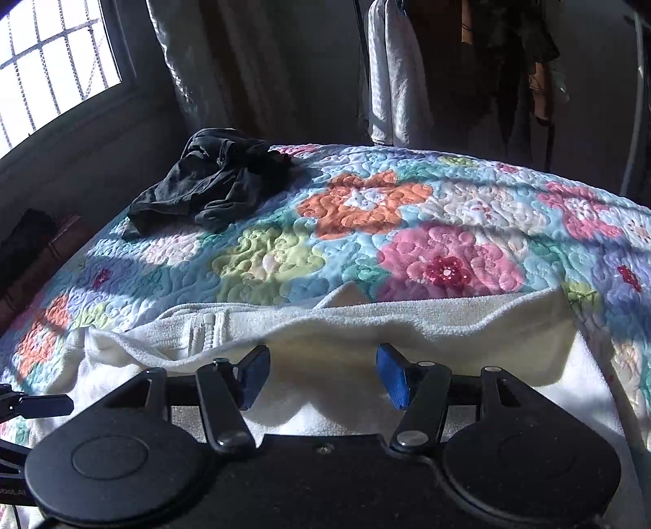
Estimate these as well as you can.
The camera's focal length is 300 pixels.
measured depth of the floral quilted bedspread at pixel (366, 228) (centimeters): 35.5
the point at (524, 158) distance from lens (centimeters): 58.3
distance from the point at (310, 101) to the floral quilted bedspread at pixel (366, 228) (centimeters): 88.9
camera range to the point at (392, 75) (centimeters): 57.5
estimated depth of the point at (310, 101) (centimeters): 99.1
nearest to cam (the point at (519, 329)|the point at (243, 46)): point at (519, 329)
camera depth of the point at (381, 177) (centimeters): 45.3
depth reading for the point at (181, 281) (centimeters): 36.1
